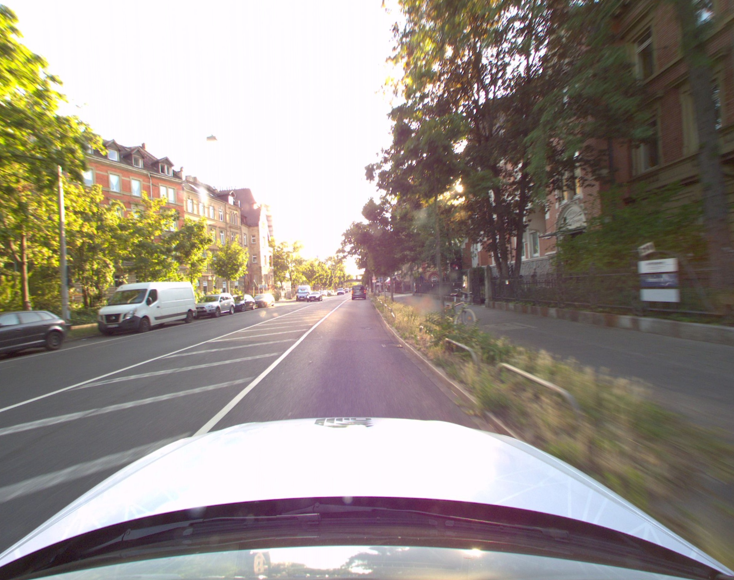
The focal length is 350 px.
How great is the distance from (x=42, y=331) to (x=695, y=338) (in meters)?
16.8

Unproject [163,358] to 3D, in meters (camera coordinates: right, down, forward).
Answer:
(-4.78, 1.59, 7.72)

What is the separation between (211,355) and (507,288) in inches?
483

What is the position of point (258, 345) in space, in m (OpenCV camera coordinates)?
(-3.11, 1.53, 9.59)

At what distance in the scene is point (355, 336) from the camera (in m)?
11.4

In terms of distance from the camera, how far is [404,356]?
7.99 meters

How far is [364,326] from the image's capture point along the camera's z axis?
14082 mm

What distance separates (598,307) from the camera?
364 inches

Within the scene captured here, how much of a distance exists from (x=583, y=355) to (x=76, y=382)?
8741 millimetres

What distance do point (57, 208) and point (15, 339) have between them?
24.9 ft

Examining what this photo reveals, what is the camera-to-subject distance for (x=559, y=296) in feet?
38.3

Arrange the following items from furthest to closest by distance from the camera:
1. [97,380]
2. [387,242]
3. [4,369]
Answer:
[387,242] → [4,369] → [97,380]

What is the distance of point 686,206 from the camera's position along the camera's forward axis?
973cm

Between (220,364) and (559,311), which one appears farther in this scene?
(559,311)

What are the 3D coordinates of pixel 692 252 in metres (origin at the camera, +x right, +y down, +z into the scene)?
(8.92, -1.03, 10.32)

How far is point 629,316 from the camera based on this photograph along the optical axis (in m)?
8.12

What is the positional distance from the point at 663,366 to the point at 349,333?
8297 mm

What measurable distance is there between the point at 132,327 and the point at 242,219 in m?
47.2

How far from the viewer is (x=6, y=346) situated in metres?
9.28

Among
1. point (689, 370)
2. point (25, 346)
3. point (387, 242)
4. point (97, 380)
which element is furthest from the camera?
point (387, 242)

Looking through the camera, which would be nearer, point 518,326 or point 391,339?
point 518,326

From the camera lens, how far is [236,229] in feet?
181

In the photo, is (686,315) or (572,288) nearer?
(686,315)
